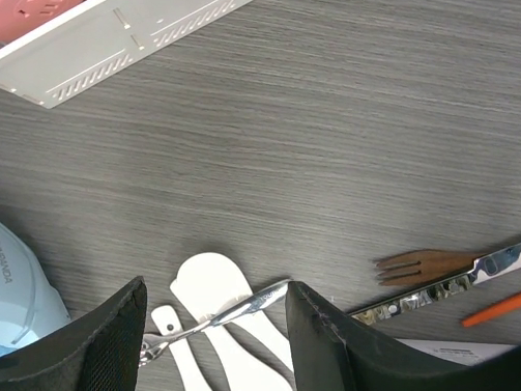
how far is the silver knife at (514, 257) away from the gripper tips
about 25.3 cm
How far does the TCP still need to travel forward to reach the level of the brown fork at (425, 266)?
about 9.4 cm
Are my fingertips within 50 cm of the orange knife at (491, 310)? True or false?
true
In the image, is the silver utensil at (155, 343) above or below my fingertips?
below
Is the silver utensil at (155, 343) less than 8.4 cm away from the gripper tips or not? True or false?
false
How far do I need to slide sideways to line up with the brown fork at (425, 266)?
14.9 cm right
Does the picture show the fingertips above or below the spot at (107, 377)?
above
